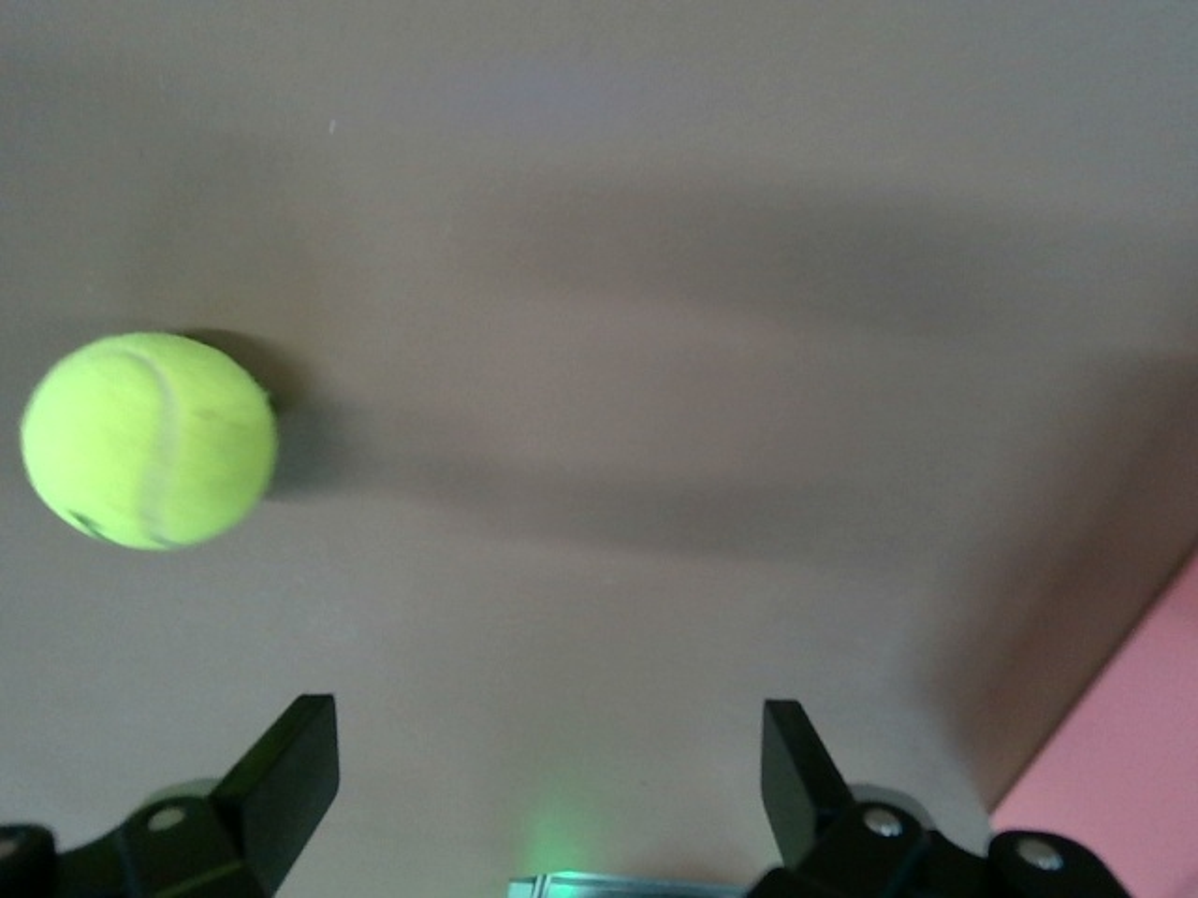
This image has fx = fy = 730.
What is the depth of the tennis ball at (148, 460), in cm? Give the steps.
Actual size ≈ 6.6 cm
Edge pixels: (148, 333), (148, 549)
Size in pixels = 549 − 333 = 216 px
Depth = focal length × actual size / size in pixels = 730 × 6.6 / 216 = 22.3 cm
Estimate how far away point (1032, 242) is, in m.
0.229
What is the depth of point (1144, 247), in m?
0.230
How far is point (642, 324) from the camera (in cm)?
24.1
